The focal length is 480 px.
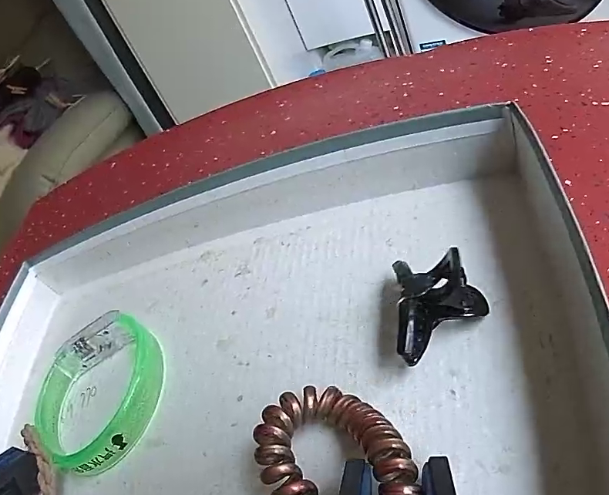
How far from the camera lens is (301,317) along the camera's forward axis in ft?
0.587

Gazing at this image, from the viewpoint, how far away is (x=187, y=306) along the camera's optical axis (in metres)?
0.213

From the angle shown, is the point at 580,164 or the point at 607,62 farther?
the point at 607,62

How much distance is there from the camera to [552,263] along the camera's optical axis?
0.143 meters

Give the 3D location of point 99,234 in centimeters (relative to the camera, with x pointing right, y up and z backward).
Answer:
(-11.4, 1.2, -24.9)

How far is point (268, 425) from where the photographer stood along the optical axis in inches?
5.20

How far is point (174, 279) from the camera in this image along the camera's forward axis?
23.2 cm

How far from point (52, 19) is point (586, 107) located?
4.575 feet

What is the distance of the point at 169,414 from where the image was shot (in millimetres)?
172

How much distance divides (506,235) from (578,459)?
90mm

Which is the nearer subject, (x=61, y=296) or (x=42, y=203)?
(x=61, y=296)

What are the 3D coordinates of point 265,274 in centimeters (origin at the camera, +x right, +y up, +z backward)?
(-1.7, -1.1, -20.5)

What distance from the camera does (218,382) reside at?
17.3 centimetres

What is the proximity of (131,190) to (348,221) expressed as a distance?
0.213 metres

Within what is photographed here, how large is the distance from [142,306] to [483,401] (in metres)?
0.170

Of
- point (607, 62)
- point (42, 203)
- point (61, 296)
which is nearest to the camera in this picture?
point (607, 62)

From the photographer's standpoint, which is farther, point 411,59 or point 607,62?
point 411,59

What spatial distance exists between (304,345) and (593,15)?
1.180 meters

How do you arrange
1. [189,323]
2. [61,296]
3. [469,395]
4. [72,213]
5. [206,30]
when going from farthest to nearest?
[206,30]
[72,213]
[61,296]
[189,323]
[469,395]

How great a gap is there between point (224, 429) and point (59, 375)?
4.14 inches

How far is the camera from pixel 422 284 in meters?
0.147

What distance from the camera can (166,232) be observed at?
24.1 cm

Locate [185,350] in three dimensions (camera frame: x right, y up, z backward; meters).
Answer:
(-0.051, -0.041, -0.193)
